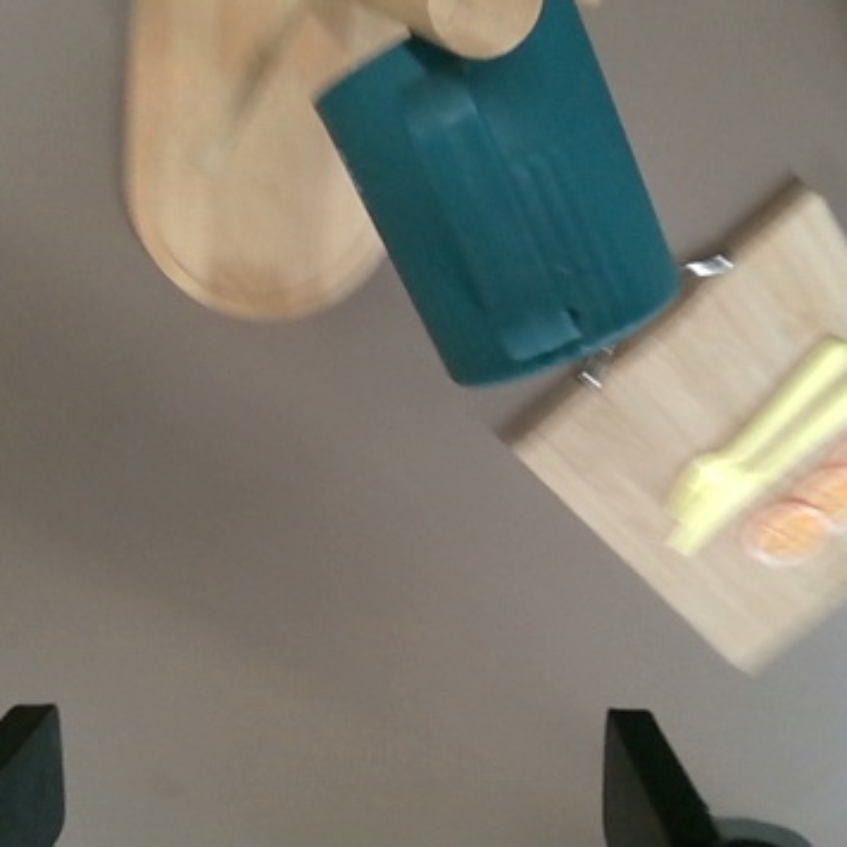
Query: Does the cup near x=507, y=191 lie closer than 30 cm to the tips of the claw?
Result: yes
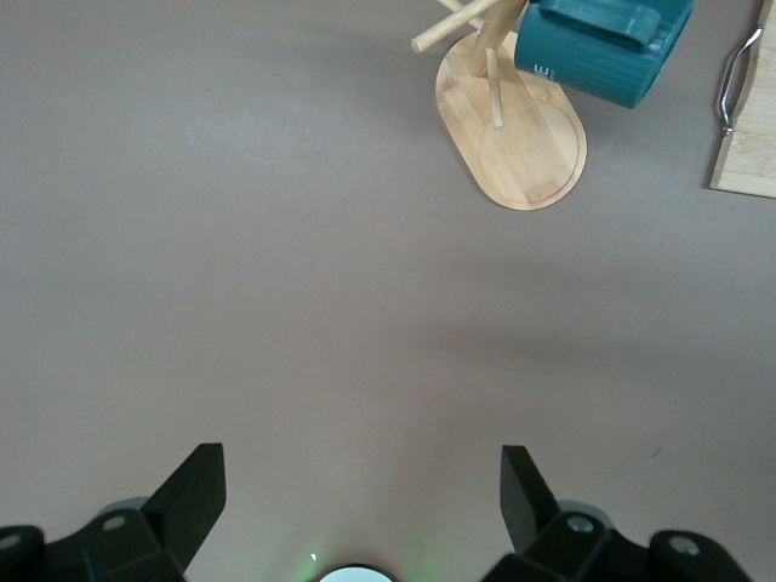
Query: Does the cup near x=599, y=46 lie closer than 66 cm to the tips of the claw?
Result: yes
